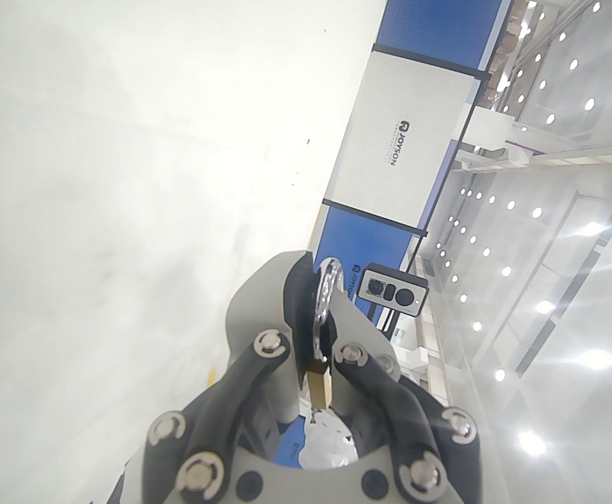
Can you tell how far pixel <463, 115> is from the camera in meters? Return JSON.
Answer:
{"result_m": 2.48}
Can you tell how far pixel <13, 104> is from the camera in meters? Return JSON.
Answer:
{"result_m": 0.11}
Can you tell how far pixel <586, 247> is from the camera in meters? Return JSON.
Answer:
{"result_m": 4.25}
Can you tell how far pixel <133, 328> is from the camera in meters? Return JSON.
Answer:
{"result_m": 0.21}
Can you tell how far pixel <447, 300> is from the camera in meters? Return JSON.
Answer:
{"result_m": 6.88}
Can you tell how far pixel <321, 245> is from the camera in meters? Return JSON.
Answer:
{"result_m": 3.31}
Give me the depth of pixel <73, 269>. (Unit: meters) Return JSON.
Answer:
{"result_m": 0.16}
